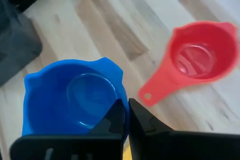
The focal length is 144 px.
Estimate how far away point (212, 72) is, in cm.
20.4
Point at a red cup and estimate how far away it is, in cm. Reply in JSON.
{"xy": [203, 49], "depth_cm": 22.0}
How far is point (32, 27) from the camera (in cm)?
34.3
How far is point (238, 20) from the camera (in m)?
0.22
